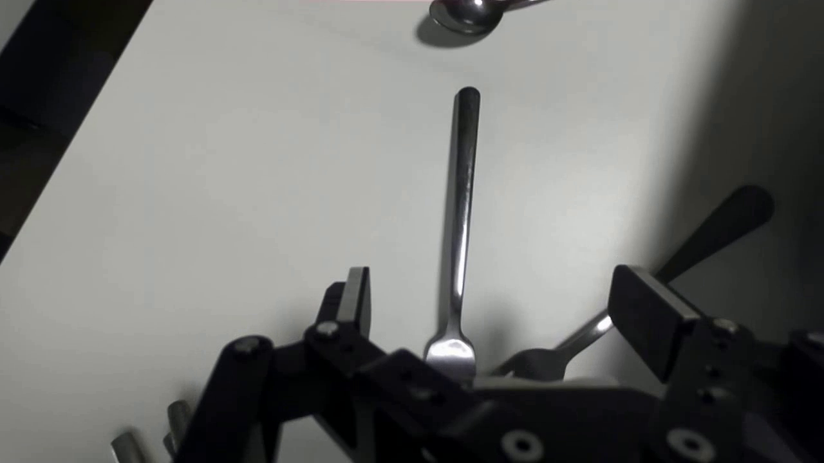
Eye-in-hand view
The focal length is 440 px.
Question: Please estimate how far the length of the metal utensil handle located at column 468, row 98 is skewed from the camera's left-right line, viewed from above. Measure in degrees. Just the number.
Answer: 87

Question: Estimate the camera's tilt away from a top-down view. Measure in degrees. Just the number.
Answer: 10

